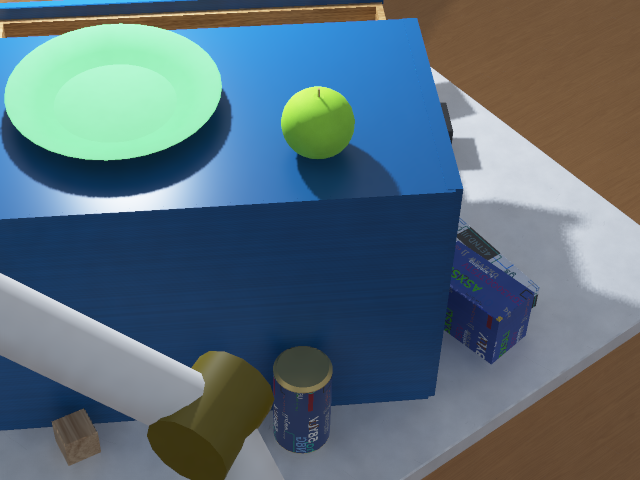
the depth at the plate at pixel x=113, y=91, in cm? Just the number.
140
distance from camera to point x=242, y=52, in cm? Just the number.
146
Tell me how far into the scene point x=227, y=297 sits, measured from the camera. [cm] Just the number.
138
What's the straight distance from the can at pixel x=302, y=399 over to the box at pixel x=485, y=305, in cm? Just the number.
27
